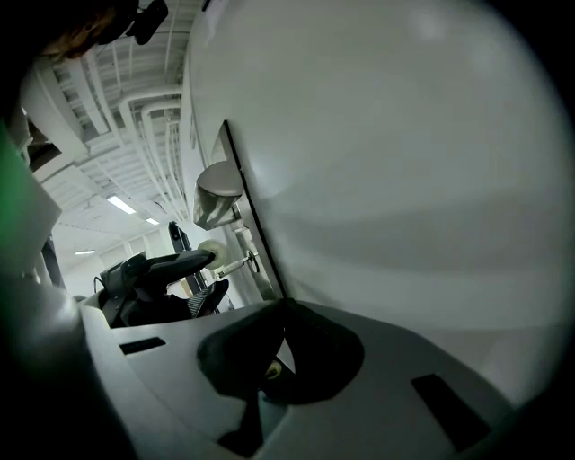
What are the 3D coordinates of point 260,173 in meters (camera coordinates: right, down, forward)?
(-0.027, -0.058, 0.132)

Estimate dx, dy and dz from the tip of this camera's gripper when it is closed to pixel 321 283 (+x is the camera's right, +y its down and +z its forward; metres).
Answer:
(0.038, -0.004, 0.012)

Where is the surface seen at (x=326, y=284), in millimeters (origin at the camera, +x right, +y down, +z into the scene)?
(35, 48, 114)

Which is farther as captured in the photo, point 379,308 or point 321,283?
point 321,283

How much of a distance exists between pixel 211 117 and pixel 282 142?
0.684 feet

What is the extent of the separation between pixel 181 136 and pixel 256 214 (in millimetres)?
1335

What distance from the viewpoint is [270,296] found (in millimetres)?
197

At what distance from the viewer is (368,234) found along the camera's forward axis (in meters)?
0.07

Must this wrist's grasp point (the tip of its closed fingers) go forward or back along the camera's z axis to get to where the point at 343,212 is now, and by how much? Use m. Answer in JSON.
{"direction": "back", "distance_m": 0.025}

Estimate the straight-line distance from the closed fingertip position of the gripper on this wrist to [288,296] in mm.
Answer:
83

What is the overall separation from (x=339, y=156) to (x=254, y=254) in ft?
0.52

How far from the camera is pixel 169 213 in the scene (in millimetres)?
3541

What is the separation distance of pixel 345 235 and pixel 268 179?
8.9 cm

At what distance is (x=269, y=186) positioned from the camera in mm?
129

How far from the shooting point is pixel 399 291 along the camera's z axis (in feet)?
0.22

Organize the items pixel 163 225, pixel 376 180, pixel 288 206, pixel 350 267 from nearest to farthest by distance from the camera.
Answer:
1. pixel 376 180
2. pixel 350 267
3. pixel 288 206
4. pixel 163 225

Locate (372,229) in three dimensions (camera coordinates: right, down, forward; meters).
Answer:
(0.049, 0.000, 0.071)

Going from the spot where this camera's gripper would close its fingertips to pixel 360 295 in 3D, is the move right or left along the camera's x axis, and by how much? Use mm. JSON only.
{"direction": "right", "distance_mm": 62}

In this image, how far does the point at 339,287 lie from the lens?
0.10m

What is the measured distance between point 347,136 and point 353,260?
0.08 meters

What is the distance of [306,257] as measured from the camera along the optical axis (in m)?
0.12

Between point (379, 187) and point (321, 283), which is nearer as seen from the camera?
point (379, 187)

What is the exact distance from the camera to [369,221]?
0.07 metres

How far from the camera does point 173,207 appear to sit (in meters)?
3.01

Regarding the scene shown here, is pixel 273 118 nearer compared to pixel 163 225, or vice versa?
pixel 273 118

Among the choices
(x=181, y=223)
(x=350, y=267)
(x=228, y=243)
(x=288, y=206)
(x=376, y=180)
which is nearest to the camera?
(x=376, y=180)

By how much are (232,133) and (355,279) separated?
0.21 meters
